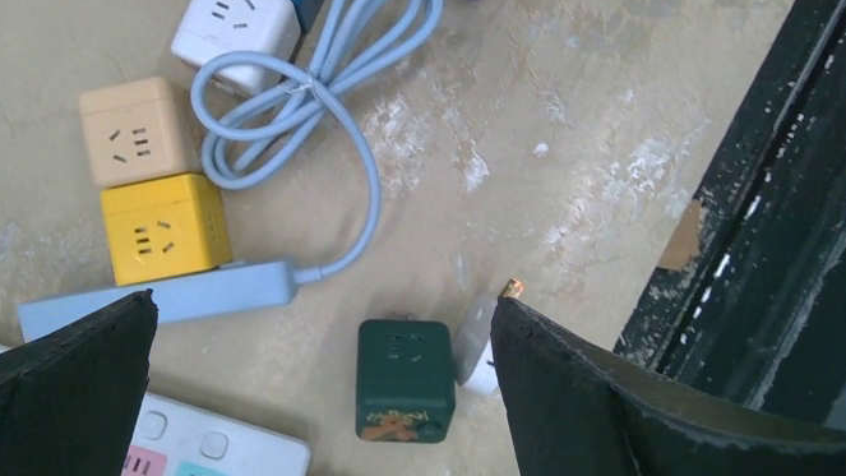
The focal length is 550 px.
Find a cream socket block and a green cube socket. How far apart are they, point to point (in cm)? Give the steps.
Cream socket block: at (135, 126), depth ≈ 31.3 cm
Green cube socket: at (406, 402), depth ≈ 30.5 cm
Difference in the image plane ≈ 21.8 cm
Depth difference = 31.3 - 30.5 = 0.8 cm
Straight-line distance = sqrt(difference in the image plane^2 + depth difference^2) = sqrt(21.8^2 + 0.8^2) = 21.8 cm
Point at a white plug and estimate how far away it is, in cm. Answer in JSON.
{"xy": [241, 18], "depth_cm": 31.2}
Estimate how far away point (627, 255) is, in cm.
37.6
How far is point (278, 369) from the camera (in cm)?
38.2
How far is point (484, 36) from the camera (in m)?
0.378
